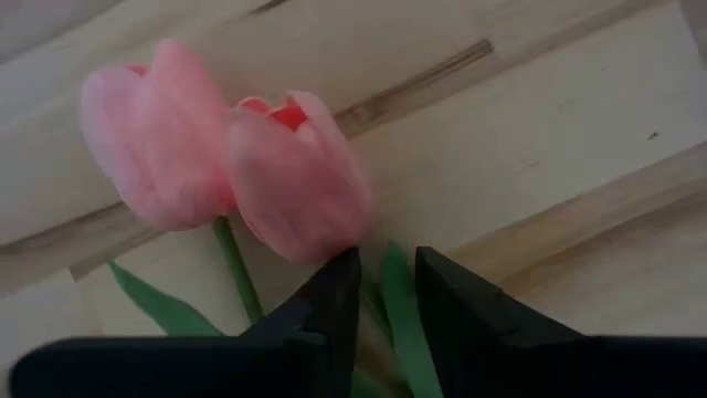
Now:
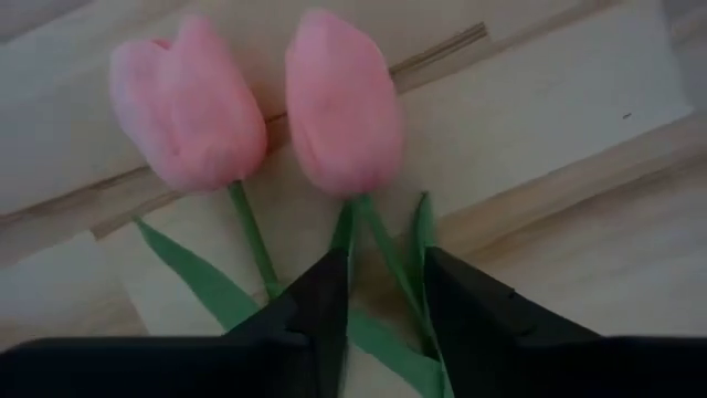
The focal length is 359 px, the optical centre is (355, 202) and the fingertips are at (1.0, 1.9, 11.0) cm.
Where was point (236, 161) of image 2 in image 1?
[217, 197]
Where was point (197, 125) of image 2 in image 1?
[170, 159]
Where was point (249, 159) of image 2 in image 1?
[230, 195]
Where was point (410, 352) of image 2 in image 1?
out of view
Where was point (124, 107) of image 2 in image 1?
[96, 140]
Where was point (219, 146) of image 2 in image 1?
[196, 181]
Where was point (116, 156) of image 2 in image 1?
[97, 189]
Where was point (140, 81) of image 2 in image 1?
[113, 111]
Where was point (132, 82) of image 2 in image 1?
[104, 112]
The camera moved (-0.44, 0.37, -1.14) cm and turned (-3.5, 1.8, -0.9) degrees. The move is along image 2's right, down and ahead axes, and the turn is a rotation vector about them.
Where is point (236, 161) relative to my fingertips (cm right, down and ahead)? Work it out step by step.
Match in image 1: (217, 197)
Lens distortion: small
With the camera's turn undone = (217, 197) rotated by (3.5, -1.8, 0.9) degrees = (204, 173)
Disparity in x = 204 - 236 = -32 px
Pixels from centre = 204 - 355 = -151 px
Depth = (focal length * move right - pixels from centre * move ahead) / disparity = (359 * (-0.44) - (-151) * (-1.14)) / (-32) = (-157.96 - 172.14) / (-32) = -330.1 / (-32) = 10.3 cm
Right of the camera = (x - centre x) * depth / focal length = (236 - 355) * 10.3 / 359 = -3.4 cm
Down from the camera = (y - centre y) * depth / focal length = (161 - 202) * 10.3 / 359 = -1.2 cm
From the fingertips = (right, down, depth) - fingertips = (-3.4, -1.2, 10.3) - (1.0, 1.9, 11.0) = (-4.4, -3.1, -0.7) cm
Between the fingers? no
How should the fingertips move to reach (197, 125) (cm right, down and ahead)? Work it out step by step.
Match in image 1: (170, 159)
Lens distortion: small
With the camera's turn undone = (170, 159) rotated by (3.5, -1.8, 0.9) degrees = (155, 133)
Disparity in x = 155 - 197 = -42 px
Pixels from centre = 155 - 355 = -200 px
Depth = (focal length * move right - pixels from centre * move ahead) / disparity = (359 * (-0.44) - (-200) * (-1.14)) / (-42) = (-157.96 - 228) / (-42) = -385.96 / (-42) = 9.2 cm
Right of the camera = (x - centre x) * depth / focal length = (197 - 355) * 9.2 / 359 = -4.0 cm
Down from the camera = (y - centre y) * depth / focal length = (125 - 202) * 9.2 / 359 = -2.0 cm
From the fingertips = (right, down, depth) - fingertips = (-4.0, -2.0, 9.2) - (1.0, 1.9, 11.0) = (-5.0, -3.9, -1.8) cm
Between the fingers? no
